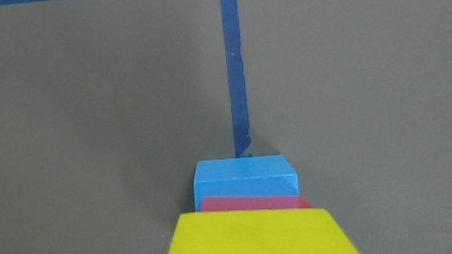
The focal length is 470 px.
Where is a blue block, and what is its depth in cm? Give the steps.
Pixel: (260, 175)
Edge pixels: (193, 187), (295, 171)
Size in pixels = √((295 − 193)² + (187 − 171)²) = 103 px
True size ≈ 5.0 cm
Depth = focal length × true size ÷ size in pixels = 470 × 5.0 ÷ 103 = 22.8 cm
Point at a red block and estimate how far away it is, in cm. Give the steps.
Pixel: (212, 203)
Edge pixels: (201, 204), (308, 203)
Size in pixels = √((308 − 201)² + (204 − 203)²) = 107 px
True size ≈ 5.0 cm
Depth = focal length × true size ÷ size in pixels = 470 × 5.0 ÷ 107 = 22.0 cm
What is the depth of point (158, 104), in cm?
27.3
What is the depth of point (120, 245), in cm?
27.3
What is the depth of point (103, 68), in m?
0.27
